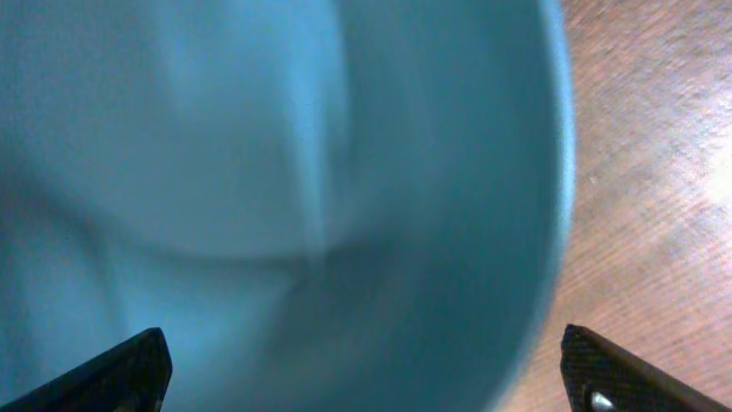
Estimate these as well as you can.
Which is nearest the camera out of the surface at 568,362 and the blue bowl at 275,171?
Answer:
The surface at 568,362.
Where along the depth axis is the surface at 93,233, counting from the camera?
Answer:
13.5 centimetres.
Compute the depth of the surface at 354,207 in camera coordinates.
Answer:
11.6 centimetres.
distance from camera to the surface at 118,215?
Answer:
13.1 centimetres.
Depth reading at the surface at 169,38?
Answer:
10.7 centimetres.
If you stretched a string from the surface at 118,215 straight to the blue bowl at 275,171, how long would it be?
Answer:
6.1 centimetres.
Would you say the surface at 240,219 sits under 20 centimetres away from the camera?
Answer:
Yes.
